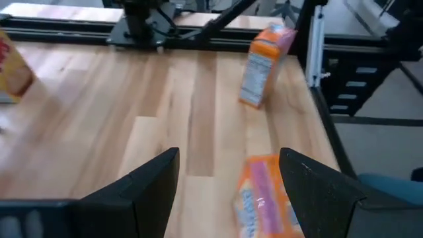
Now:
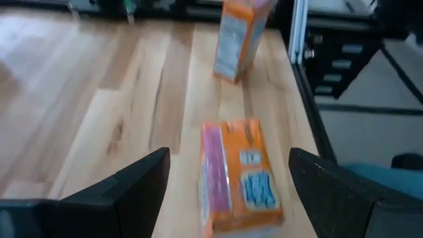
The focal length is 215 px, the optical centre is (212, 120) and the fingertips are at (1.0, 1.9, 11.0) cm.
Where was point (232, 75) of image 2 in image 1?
[256, 101]
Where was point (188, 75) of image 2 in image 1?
[215, 100]
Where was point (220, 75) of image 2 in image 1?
[245, 101]
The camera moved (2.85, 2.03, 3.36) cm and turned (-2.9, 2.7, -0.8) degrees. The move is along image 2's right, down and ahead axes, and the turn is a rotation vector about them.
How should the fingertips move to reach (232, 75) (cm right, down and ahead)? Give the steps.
Match in image 1: (256, 101)
Lens distortion: small
Without the rotation = (256, 101) rotated by (2.9, -2.7, 0.8) degrees = (246, 91)
Shift in y = 91 - 75 = 16 px
Pixels from centre = 91 - 120 = -29 px
Depth = (focal length * move down - pixels from centre * move ahead) / shift = (215 * 2.03 - (-29) * 3.36) / 16 = (436.45 - (-97.44)) / 16 = 533.89 / 16 = 33.4 cm
Right of the camera = (x - centre x) * depth / focal length = (232 - 212) * 33.4 / 215 = 3.1 cm
Down from the camera = (y - centre y) * depth / focal length = (75 - 120) * 33.4 / 215 = -7.0 cm
From the fingertips = (right, down, depth) - fingertips = (3.1, -7.0, 33.4) - (1.0, 1.9, 11.0) = (2.1, -8.9, 22.4) cm
Between the fingers? no
